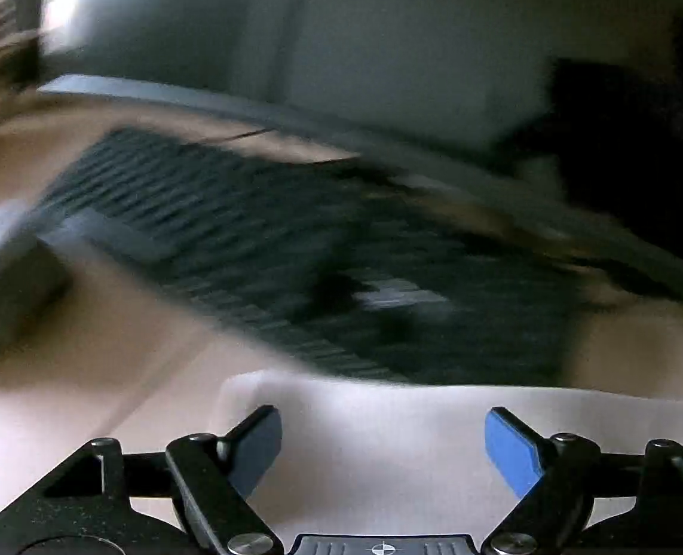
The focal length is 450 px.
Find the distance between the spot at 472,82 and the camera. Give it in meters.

0.238 m

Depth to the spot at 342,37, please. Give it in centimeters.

26.4 cm

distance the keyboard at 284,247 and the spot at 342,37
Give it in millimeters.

144 mm

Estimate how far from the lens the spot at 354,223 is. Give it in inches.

10.9 in

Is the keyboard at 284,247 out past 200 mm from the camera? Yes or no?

Yes

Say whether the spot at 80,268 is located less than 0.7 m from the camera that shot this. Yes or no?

Yes

